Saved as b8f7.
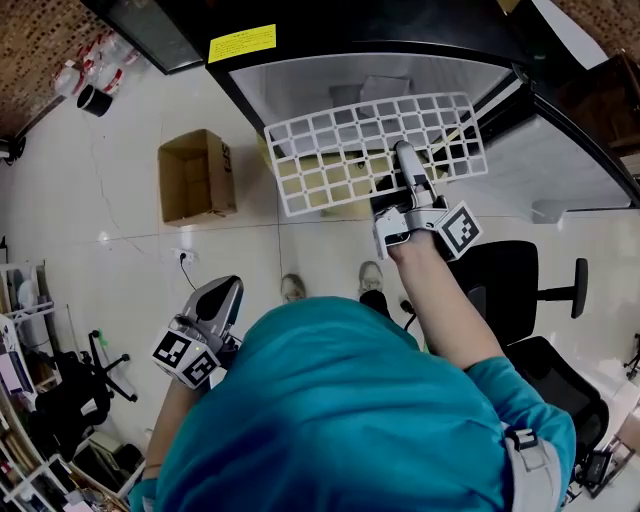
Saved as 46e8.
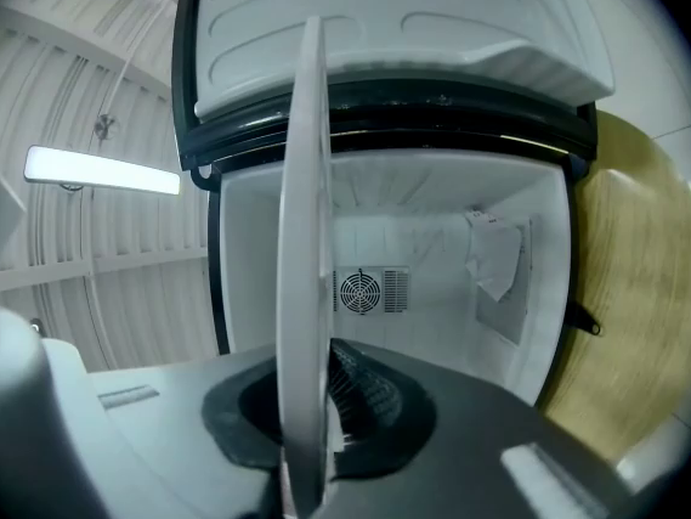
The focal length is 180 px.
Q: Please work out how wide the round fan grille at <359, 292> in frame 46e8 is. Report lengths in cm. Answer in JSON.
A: {"value_cm": 5.8}
